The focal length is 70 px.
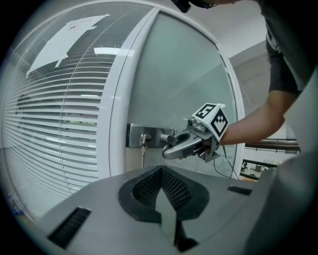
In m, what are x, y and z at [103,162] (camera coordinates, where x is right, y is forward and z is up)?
(-0.141, 0.154, -0.091)

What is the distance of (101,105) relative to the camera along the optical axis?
0.156 metres

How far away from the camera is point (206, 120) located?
15.5 cm

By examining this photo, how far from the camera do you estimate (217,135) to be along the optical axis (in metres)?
0.155

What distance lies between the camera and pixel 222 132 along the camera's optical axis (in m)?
0.157

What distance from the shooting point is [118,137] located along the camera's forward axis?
0.549 feet

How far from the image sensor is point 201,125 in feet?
0.596

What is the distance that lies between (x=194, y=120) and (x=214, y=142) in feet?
0.265

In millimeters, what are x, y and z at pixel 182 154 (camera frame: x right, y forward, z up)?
(58, 178, -69)

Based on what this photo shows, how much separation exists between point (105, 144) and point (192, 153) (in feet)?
0.711

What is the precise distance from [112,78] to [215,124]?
0.283 meters

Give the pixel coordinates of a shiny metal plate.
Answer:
(149,136)

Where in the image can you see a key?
[142,149]

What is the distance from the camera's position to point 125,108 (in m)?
0.178

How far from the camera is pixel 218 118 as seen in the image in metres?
0.151
